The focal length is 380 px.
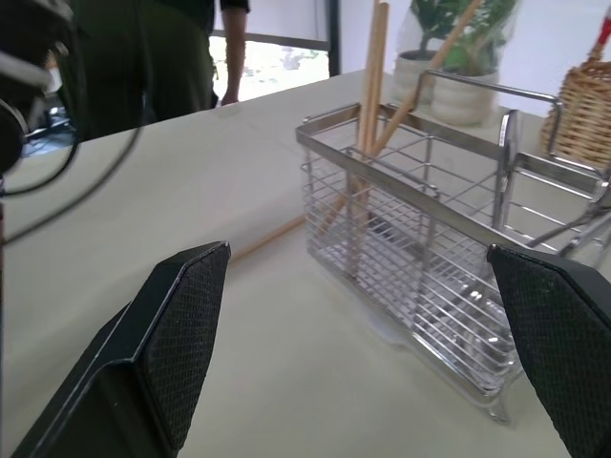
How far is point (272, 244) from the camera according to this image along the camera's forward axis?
0.397 metres

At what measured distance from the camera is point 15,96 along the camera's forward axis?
0.761 feet

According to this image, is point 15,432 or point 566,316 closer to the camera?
point 566,316

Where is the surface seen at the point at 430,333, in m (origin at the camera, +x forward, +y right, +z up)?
(0.266, 0.092, -0.074)

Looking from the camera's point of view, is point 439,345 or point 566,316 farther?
point 439,345

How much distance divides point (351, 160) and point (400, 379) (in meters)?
0.158

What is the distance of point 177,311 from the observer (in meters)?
0.068

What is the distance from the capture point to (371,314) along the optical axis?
31.6cm

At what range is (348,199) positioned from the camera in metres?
0.280

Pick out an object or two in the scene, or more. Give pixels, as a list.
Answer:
- basket (431, 278)
- person (143, 48)

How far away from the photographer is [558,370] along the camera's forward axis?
72 mm

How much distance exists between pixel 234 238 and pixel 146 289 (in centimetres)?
34.1

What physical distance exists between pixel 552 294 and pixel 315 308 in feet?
0.853

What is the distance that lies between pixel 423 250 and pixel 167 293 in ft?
0.663

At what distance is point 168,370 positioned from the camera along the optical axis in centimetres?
6.4

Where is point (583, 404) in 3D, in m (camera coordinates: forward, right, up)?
(0.066, 0.050, -0.031)

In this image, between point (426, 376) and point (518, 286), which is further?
point (426, 376)

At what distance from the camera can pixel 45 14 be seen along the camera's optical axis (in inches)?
8.91
